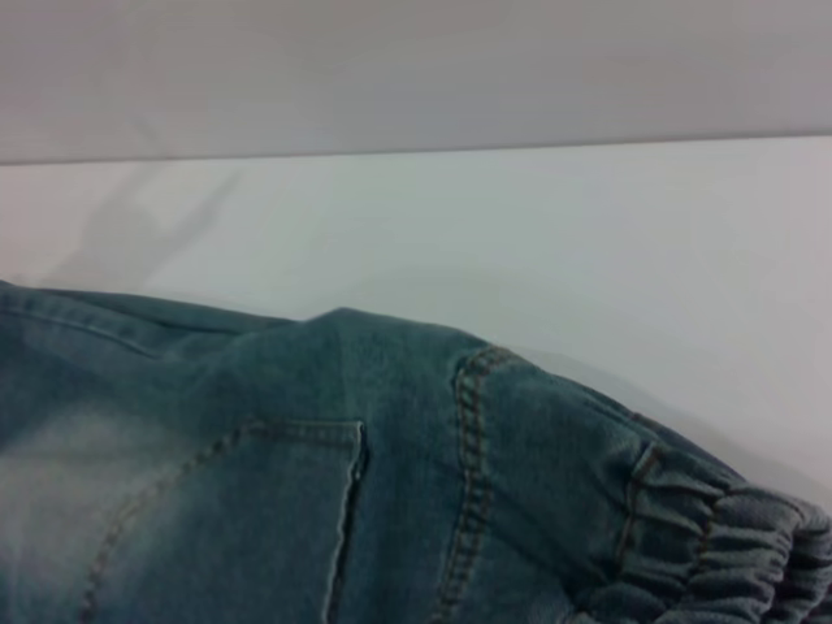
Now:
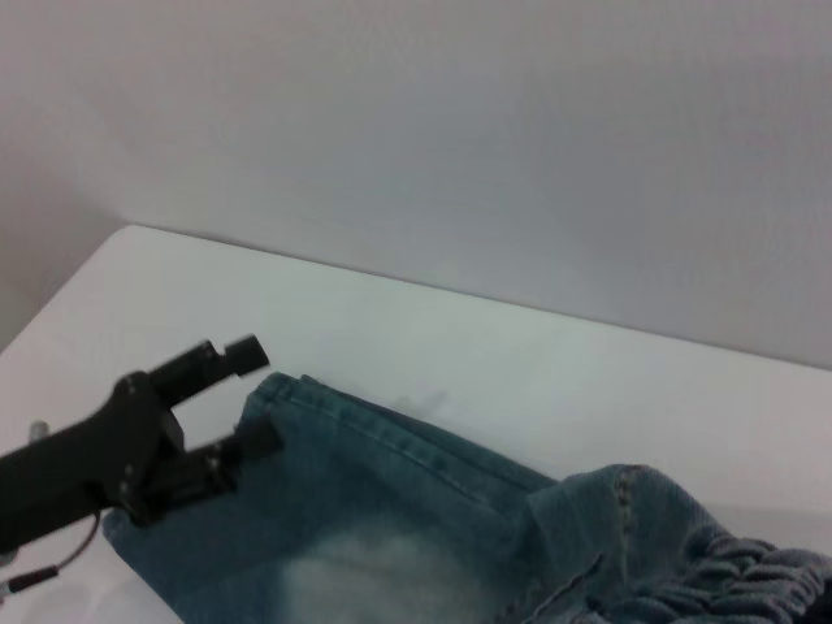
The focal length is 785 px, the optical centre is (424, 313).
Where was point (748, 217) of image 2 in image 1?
out of view
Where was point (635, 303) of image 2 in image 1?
[358, 117]
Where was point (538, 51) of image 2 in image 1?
out of view
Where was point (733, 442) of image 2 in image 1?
[470, 240]
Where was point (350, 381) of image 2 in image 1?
[67, 277]
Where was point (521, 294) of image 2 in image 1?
[248, 141]
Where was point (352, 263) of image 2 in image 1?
[67, 152]
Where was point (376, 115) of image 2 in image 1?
out of view
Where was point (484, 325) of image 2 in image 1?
[214, 187]
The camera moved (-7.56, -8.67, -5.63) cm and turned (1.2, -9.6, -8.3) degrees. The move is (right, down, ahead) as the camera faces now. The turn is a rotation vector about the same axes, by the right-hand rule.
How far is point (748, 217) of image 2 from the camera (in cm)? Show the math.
In image 1: out of view, so can't triangulate
Estimated depth ~ 36.1 cm
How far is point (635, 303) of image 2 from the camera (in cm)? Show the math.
In image 1: (358, 117)
Lens distortion: small
With the camera's turn undone = (358, 117) rotated by (-1.2, 9.6, 8.3) degrees = (517, 136)
Shift in y = 136 - 303 = -167 px
Pixels from centre = 136 - 313 = -177 px
Depth = (focal length * move down - pixels from centre * move ahead) / shift = (785 * (-8.67) - (-177) * (-5.63)) / (-167) = (-6805.95 - 996.51) / (-167) = -7802.46 / (-167) = 46.7 cm
